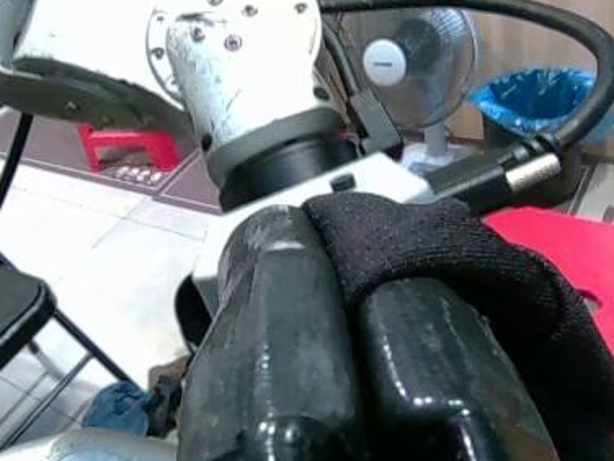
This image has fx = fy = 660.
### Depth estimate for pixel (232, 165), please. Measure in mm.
189 mm

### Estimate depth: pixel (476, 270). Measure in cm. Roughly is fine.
7 cm

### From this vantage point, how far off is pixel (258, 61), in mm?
193 mm

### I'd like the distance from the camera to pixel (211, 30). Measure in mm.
198 mm

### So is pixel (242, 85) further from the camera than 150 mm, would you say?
yes

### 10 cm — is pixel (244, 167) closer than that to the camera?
no

